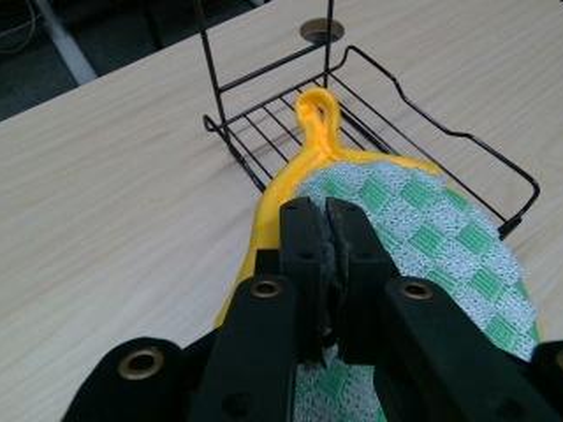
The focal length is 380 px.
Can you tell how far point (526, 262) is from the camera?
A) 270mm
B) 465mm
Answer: A)
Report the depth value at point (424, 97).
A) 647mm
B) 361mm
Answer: B)
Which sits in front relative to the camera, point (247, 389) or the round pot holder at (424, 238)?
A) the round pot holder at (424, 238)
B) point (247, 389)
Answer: B)
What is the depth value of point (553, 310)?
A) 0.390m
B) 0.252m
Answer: B)
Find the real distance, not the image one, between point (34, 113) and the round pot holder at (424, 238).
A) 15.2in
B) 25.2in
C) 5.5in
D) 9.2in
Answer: A)
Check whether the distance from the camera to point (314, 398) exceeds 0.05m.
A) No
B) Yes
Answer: B)
